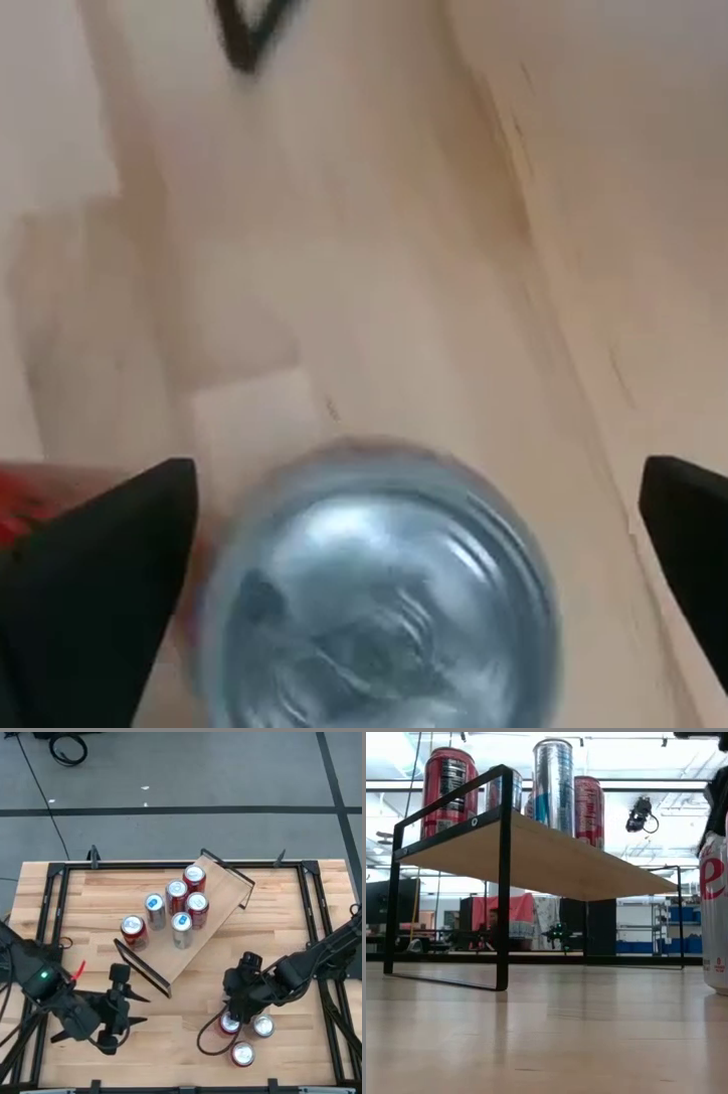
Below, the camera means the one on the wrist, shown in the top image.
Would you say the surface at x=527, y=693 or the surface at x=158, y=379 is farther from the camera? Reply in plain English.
Between the surface at x=527, y=693 and the surface at x=158, y=379, the object deeper in the scene is the surface at x=158, y=379.
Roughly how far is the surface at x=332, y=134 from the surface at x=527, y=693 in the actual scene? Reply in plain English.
In the real scene, the surface at x=332, y=134 and the surface at x=527, y=693 are separated by 20.6 centimetres, point to point.
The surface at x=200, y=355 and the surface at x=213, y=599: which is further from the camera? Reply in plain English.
In this photo, of the surface at x=200, y=355 and the surface at x=213, y=599, the more distant one is the surface at x=200, y=355.
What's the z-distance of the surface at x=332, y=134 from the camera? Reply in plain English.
Seen from the camera, the surface at x=332, y=134 lies at a depth of 24.8 centimetres.
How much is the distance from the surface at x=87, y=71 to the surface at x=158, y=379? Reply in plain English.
The vector from the surface at x=87, y=71 to the surface at x=158, y=379 has a length of 12.4 centimetres.
